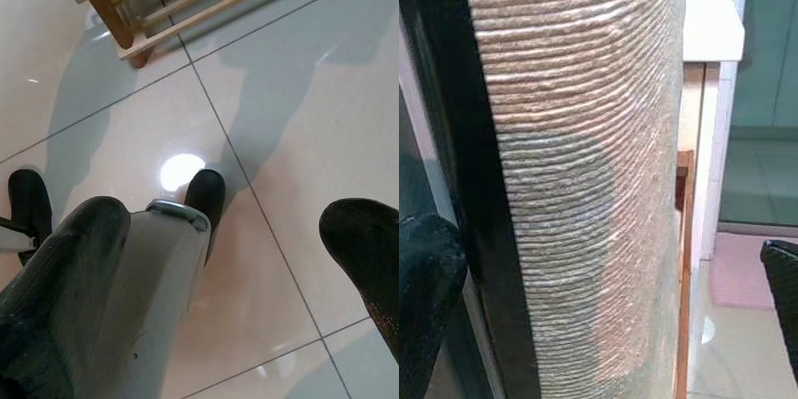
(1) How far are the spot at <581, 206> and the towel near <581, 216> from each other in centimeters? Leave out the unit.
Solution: 0.2
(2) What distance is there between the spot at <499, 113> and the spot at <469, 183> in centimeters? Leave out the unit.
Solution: 1.3
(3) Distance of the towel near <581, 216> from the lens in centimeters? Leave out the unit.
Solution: 8.0
